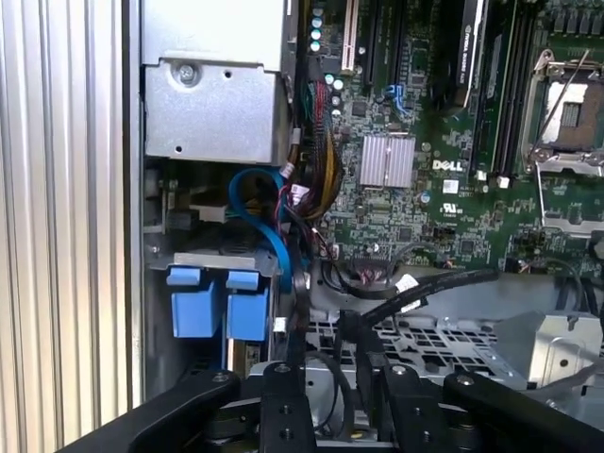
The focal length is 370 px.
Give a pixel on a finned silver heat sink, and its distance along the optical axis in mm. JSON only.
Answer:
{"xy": [387, 160], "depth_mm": 315}

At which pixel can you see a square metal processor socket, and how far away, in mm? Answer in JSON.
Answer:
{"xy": [566, 113], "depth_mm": 313}

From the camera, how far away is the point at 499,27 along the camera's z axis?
0.957ft

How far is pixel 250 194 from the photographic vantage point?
0.898ft

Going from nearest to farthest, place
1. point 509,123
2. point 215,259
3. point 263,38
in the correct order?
point 263,38
point 215,259
point 509,123

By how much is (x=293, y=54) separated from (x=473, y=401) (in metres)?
0.207

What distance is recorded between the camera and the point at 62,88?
0.334 meters

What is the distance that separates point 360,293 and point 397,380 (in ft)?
0.768

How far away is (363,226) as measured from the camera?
13.08 inches

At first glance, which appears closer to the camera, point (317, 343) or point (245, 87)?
point (245, 87)

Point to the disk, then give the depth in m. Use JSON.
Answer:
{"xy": [199, 306], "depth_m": 0.204}

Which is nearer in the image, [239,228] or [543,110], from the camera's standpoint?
[239,228]

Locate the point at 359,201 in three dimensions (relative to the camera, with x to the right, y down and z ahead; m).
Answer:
(0.049, -0.025, 0.327)

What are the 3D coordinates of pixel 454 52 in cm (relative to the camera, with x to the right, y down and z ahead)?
(10.2, -11.9, 24.8)

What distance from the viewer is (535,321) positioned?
0.270 metres

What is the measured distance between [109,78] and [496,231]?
0.375 metres

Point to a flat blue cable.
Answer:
(236, 196)

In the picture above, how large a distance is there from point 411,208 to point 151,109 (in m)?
0.230

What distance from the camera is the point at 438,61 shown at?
0.278 m

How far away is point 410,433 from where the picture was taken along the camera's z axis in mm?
80

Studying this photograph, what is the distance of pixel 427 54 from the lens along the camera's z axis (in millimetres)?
307
